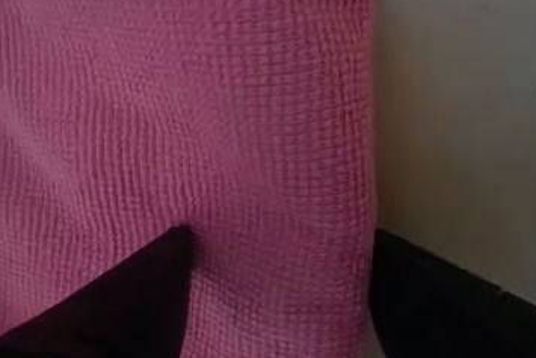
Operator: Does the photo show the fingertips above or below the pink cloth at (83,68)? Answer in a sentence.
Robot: The fingertips appear below the pink cloth at (83,68) in the photo.
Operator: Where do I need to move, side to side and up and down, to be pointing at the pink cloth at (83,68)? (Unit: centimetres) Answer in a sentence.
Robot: Correction is 4.8 centimetres left and 3.8 centimetres up.
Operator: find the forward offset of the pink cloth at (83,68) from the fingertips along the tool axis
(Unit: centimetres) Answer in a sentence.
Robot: The pink cloth at (83,68) is 2.1 centimetres ahead.
